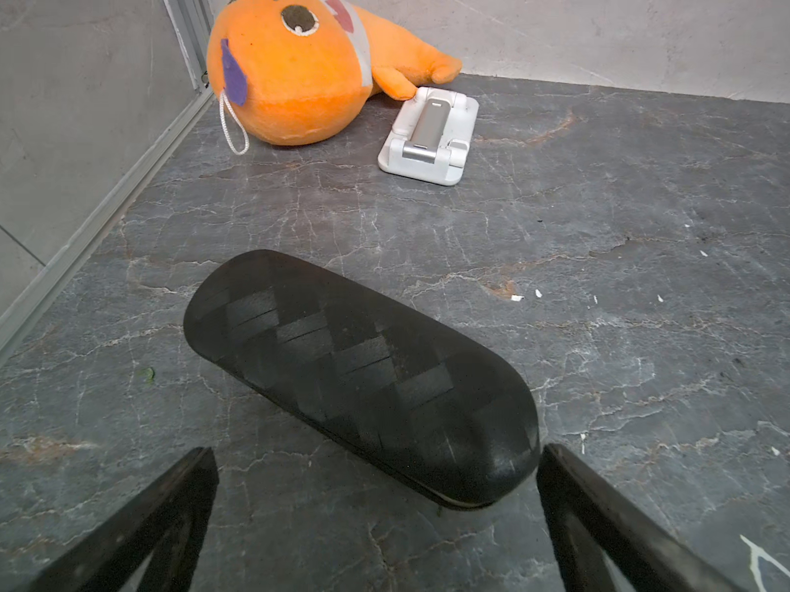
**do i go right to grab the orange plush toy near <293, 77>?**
no

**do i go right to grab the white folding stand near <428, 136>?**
yes

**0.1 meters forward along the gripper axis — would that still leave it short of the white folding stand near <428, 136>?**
yes

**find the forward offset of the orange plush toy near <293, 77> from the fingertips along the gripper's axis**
Estimated 0.174 meters.

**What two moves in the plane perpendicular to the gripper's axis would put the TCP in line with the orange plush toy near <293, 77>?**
It's 0.051 meters left and 0.101 meters up in the gripper's frame.

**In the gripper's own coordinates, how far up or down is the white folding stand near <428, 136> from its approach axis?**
The gripper should go 0.068 meters up.

